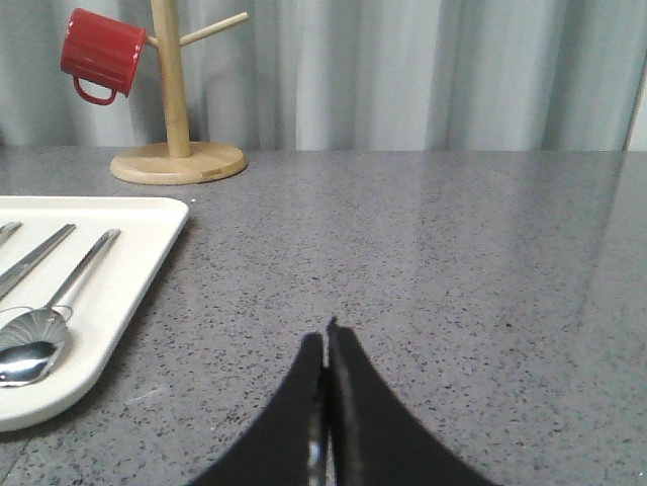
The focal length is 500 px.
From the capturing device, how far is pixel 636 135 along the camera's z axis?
671 mm

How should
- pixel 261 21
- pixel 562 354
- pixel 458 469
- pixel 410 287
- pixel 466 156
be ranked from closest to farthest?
1. pixel 458 469
2. pixel 562 354
3. pixel 410 287
4. pixel 261 21
5. pixel 466 156

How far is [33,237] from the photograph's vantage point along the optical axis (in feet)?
1.284

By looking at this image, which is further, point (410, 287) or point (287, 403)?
point (410, 287)

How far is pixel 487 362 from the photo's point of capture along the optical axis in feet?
0.865

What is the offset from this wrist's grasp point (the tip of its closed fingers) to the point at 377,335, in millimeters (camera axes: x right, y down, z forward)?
(30, 27, 167)

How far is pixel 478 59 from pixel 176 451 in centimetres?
58.5

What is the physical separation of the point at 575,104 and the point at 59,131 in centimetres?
68.1

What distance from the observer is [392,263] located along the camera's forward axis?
14.43 inches

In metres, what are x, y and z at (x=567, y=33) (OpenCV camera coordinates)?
(0.307, -0.245, 0.624)

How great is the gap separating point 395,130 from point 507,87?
0.492 feet

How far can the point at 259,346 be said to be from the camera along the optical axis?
0.273 m

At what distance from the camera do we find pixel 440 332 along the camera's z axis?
28.7 cm

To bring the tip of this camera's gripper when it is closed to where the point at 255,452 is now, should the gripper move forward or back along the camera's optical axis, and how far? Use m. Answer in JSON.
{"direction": "back", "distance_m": 0.048}

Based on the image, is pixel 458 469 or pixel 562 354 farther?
pixel 562 354

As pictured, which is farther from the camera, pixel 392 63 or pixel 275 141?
pixel 275 141

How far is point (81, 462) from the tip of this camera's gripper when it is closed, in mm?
145

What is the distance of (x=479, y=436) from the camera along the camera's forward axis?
21.8cm

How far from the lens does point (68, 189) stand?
19.67 inches

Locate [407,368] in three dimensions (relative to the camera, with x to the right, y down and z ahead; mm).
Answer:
(45, 71, 259)

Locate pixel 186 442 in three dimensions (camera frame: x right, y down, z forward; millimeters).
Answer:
(-57, 89, 212)

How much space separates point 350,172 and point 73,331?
360mm

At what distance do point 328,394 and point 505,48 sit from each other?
0.635 m

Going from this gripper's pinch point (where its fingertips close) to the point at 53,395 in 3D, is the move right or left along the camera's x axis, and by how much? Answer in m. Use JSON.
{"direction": "left", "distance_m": 0.118}

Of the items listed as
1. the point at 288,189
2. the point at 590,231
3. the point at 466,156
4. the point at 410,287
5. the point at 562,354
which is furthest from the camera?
the point at 466,156

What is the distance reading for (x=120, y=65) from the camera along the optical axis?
0.485m
